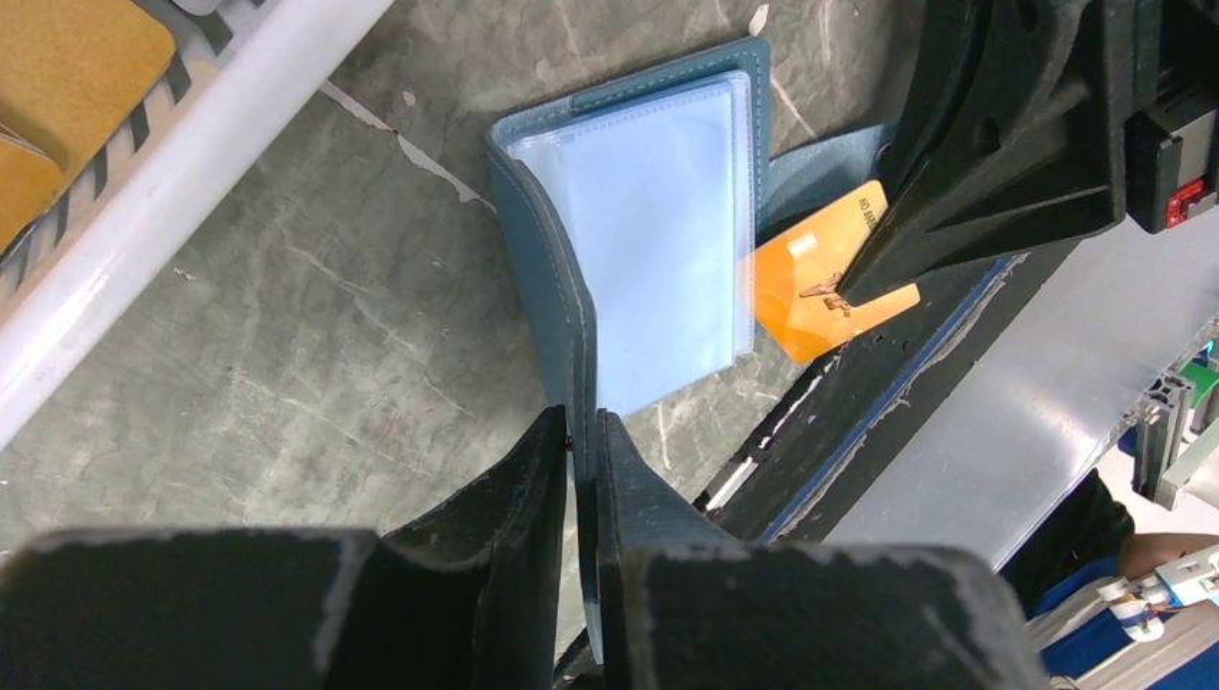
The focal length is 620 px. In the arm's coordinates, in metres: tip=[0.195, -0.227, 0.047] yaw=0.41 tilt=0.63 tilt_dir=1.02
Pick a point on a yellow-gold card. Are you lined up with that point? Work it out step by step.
Yellow-gold card: at (805, 316)
Going straight down, the gripper lands at: (514, 344)
Gap right in the picture ≈ 0.109 m
Gap up in the picture ≈ -0.015 m (as if seen from straight overhead; perspective puts the point's pixel above the landing spot)
Picture right, in the arm's axes = (cos(yaw), sin(yaw)) = (cos(0.41), sin(0.41)) = (0.917, 0.399)
Picture up, in the arm's axes = (-sin(yaw), cos(yaw)) = (-0.399, 0.917)
Move = gap right × picture right + gap up × picture up = 0.109 × (0.917, 0.399) + (-0.015) × (-0.399, 0.917) = (0.106, 0.030) m
New position = tip + move = (0.195, -0.227) + (0.106, 0.030) = (0.301, -0.197) m
Distance to move = √(0.106² + 0.030²) = 0.110 m
Lined up (within 0.02 m)? 0.110 ≥ 0.02, so no
